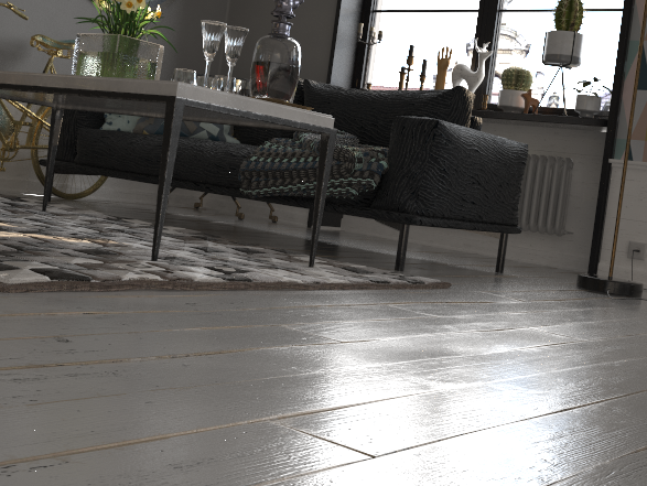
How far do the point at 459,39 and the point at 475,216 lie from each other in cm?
3797

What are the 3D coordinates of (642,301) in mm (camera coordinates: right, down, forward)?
(1225, 221, 3842)

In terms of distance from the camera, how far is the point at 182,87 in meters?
2.59

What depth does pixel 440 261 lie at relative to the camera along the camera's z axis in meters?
4.46

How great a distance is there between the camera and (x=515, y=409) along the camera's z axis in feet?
4.82

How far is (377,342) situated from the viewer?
1.93 m

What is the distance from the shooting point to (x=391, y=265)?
3.92m

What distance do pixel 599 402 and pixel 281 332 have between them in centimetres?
59

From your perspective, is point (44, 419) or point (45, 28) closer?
point (44, 419)

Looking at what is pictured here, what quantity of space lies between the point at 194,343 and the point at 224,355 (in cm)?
8

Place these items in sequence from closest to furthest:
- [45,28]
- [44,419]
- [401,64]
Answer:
1. [44,419]
2. [45,28]
3. [401,64]

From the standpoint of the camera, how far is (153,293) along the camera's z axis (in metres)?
2.14

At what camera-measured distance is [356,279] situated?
2894 millimetres

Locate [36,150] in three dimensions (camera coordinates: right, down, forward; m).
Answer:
(-1.55, -0.50, 5.21)

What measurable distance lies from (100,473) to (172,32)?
550cm

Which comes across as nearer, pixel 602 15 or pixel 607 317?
pixel 607 317

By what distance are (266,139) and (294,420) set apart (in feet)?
12.0

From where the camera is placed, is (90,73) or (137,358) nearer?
(137,358)

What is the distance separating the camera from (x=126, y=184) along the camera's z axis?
19.7 ft

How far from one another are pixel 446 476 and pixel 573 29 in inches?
171

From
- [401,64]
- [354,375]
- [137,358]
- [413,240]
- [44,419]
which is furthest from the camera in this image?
[401,64]

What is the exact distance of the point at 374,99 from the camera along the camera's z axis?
14.5 feet

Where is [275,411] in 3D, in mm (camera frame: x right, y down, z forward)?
(-61, 210, 1236)
